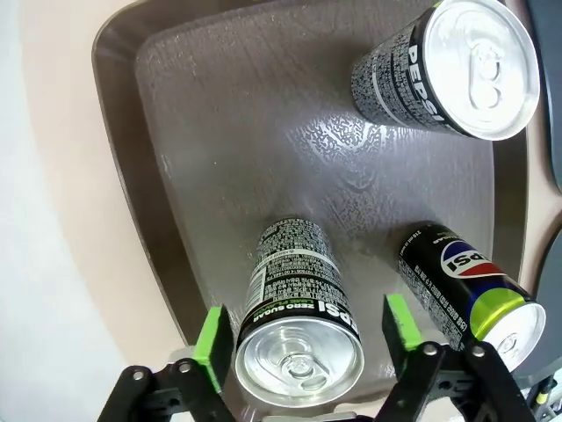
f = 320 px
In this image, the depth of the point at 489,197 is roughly 22.1 centimeters.
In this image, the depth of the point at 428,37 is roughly 8.0 centimeters.
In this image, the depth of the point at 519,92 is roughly 8.5 centimeters.
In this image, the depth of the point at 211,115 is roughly 20.0 centimeters.
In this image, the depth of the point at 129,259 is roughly 23.5 centimeters.
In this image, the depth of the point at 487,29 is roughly 7.8 centimeters.
